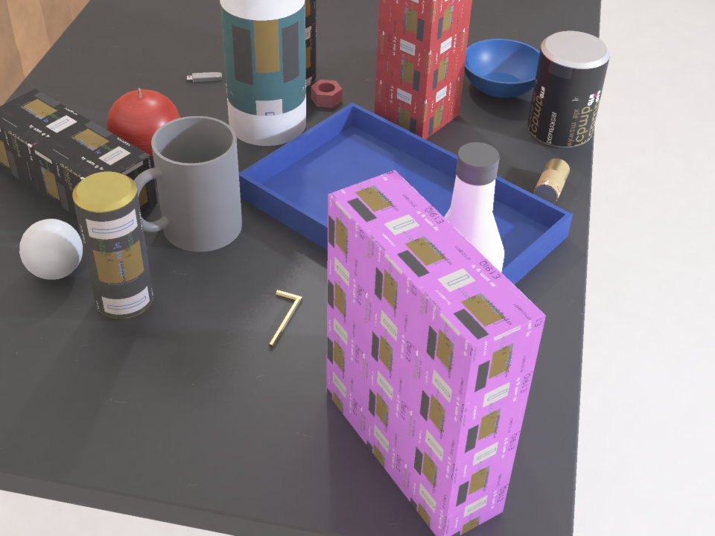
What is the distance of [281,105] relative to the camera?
1.086 meters

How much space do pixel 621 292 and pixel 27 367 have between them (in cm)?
169.0

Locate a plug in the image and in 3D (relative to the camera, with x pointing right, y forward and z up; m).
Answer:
(205, 77), at (-0.183, 1.206, 0.229)

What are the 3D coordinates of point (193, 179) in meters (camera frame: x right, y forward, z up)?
(-0.151, 0.926, 0.082)

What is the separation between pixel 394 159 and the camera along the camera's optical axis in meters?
1.100

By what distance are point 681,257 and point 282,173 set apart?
5.178 ft

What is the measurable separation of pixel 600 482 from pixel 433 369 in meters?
1.369

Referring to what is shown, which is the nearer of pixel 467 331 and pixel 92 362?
pixel 467 331

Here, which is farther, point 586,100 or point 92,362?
point 586,100

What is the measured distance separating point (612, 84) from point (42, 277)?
2.340 m

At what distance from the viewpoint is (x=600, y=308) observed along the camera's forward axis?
2.268 meters

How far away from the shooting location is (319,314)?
92.8cm

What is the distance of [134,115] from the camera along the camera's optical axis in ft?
3.415

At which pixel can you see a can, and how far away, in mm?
(114,243), 851 mm

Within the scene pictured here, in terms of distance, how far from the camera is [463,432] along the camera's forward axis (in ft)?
2.176

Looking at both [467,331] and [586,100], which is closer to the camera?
[467,331]

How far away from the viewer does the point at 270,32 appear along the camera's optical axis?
40.27 inches

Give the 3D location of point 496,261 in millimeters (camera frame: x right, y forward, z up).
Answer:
(107, 775, 5)

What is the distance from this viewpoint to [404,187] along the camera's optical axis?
71.9 cm
